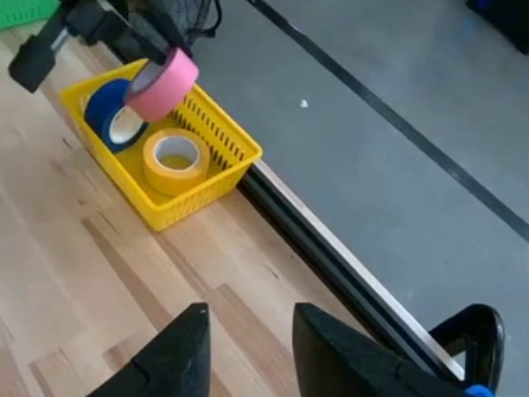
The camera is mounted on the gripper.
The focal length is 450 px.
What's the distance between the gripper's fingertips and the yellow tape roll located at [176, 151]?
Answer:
329 millimetres from the fingertips.
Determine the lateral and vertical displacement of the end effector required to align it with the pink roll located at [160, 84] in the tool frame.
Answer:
Move the gripper 52 millimetres left and 49 millimetres up.
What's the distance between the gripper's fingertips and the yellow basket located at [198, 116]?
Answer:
344 millimetres from the fingertips.
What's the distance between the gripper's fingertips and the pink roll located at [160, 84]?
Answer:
273 millimetres from the fingertips.
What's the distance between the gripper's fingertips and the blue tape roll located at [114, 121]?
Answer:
329 millimetres from the fingertips.
